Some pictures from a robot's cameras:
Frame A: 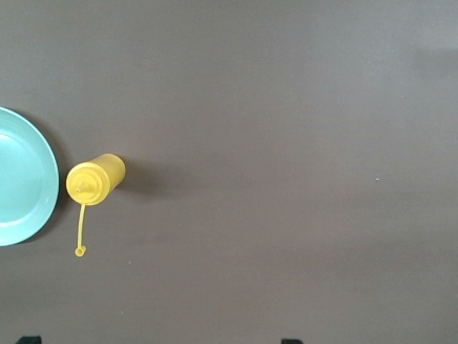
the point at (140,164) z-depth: 57.3 centimetres.
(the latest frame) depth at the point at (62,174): 56.6 centimetres.
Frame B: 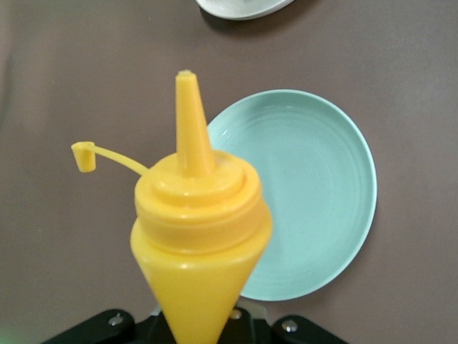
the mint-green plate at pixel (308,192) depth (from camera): 31.6 centimetres.
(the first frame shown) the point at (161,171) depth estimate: 57.7 centimetres.
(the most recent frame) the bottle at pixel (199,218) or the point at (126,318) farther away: The point at (126,318).
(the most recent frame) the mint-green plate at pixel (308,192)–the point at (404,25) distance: 18.3 centimetres.
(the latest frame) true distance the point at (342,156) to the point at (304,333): 22.2 centimetres.
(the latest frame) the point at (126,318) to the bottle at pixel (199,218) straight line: 5.7 centimetres.
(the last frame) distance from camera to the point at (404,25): 30.7 centimetres.
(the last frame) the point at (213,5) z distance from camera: 41.4 centimetres.
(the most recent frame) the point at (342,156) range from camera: 30.2 centimetres.
